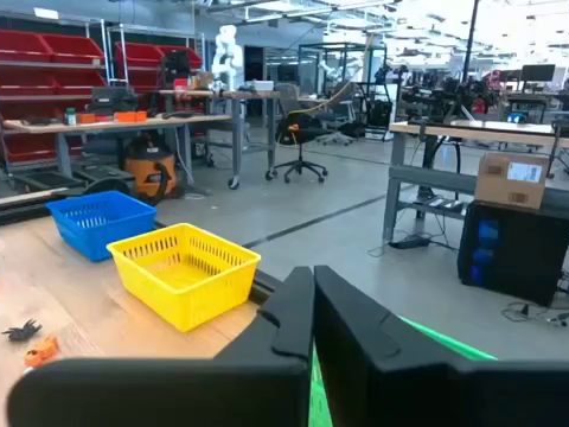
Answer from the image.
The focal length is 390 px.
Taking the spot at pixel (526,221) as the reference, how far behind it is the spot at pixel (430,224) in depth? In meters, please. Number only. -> 0.82
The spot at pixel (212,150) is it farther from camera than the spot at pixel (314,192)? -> yes
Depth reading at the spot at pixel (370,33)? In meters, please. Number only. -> 4.37
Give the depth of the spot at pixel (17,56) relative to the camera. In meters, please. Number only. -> 3.05
